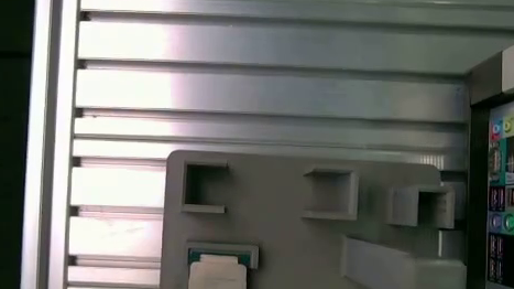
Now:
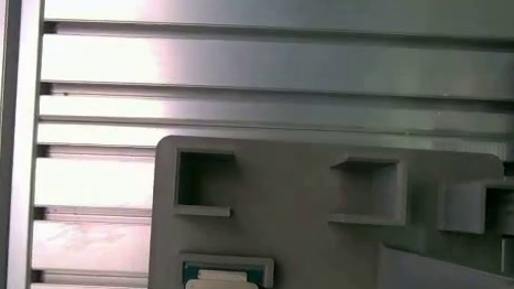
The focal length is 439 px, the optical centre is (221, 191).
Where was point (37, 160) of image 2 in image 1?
[73, 169]
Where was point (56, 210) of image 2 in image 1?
[87, 208]
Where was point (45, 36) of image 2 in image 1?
[78, 71]
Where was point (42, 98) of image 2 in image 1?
[76, 120]
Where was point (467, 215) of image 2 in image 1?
[405, 212]
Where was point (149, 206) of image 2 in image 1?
[161, 206]
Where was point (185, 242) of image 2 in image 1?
[189, 233]
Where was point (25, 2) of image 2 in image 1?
[63, 44]
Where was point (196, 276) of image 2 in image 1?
[198, 259]
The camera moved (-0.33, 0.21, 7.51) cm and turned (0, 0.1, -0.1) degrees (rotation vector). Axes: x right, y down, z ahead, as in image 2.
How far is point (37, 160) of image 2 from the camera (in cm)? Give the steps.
Match in image 1: (73, 169)
Lens distortion: small
Corrected for the turn = (73, 169) rotated by (0, -0.1, 0.1) degrees = (72, 169)
Parallax in x = 72 - 37 = 35 px
Pixels from centre = 72 - 221 = -149 px
Depth = (focal length · move right - pixels from centre · move ahead) / parallax = (439 · (-0.33) - (-149) · 7.51) / 35 = (-144.87 - (-1118.99)) / 35 = 974.12 / 35 = 27.8 cm
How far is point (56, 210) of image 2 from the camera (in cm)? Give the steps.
Match in image 1: (87, 208)
Lens distortion: small
Corrected for the turn = (87, 208) rotated by (0, -0.1, 0.1) degrees = (86, 208)
Parallax in x = 86 - 56 = 30 px
Pixels from centre = 86 - 221 = -135 px
Depth = (focal length · move right - pixels from centre · move ahead) / parallax = (439 · (-0.33) - (-135) · 7.51) / 30 = (-144.87 - (-1013.85)) / 30 = 868.98 / 30 = 29.0 cm
